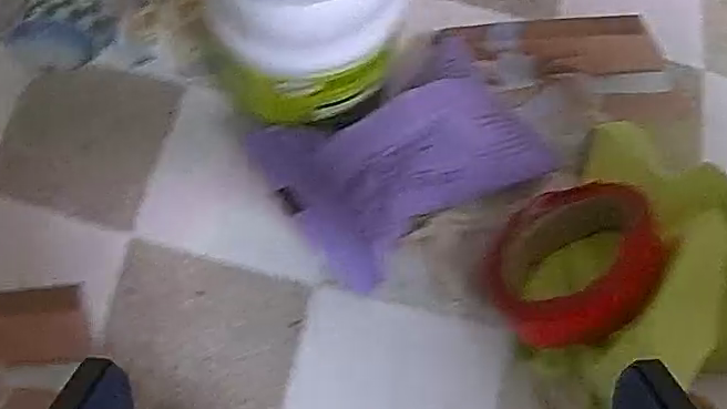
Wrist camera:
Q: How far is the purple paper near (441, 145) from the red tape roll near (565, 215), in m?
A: 0.047 metres
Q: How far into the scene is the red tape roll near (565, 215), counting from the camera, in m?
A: 0.214 metres
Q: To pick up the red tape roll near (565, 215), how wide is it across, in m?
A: 0.054 metres
